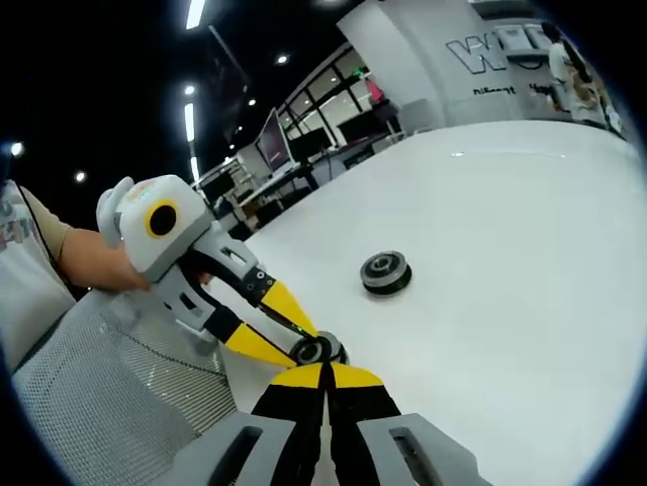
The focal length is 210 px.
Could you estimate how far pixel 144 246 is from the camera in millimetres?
111

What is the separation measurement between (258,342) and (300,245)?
243mm

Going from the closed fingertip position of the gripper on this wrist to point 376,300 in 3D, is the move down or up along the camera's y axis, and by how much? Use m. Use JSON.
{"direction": "up", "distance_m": 0.024}

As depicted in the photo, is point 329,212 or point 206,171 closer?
point 329,212

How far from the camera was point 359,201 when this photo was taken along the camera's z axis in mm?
398

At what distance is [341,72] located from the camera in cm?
243.1

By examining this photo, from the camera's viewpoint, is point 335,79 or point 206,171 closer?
point 335,79

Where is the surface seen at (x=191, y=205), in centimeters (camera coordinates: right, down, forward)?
(-10.4, -3.9, 13.8)

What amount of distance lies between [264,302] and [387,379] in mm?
96

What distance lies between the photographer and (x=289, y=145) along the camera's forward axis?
2.187 ft

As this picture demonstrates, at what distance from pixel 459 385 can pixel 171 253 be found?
214 millimetres

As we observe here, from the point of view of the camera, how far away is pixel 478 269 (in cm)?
14.0

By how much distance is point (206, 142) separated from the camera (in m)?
3.140

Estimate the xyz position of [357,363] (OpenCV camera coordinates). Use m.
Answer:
(0.021, 0.074, 0.132)

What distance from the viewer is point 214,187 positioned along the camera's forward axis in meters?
2.870

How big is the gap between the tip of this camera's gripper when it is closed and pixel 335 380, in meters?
0.043

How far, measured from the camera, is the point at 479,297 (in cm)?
12.2

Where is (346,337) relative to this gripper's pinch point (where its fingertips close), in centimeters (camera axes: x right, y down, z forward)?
(1.1, 0.2, 3.1)

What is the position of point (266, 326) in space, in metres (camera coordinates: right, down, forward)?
(-0.065, 0.076, 0.215)

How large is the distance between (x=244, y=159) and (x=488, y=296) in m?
4.858

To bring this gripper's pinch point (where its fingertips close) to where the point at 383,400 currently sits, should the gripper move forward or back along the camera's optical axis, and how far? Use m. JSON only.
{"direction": "back", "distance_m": 0.061}

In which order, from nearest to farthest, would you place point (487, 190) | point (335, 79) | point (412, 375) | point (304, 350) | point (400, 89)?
point (412, 375) < point (304, 350) < point (487, 190) < point (400, 89) < point (335, 79)

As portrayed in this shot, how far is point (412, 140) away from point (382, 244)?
0.812 m

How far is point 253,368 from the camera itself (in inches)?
6.71

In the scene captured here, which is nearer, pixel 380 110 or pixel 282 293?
pixel 282 293

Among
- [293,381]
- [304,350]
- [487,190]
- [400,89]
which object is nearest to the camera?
[293,381]

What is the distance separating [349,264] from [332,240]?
0.083 m
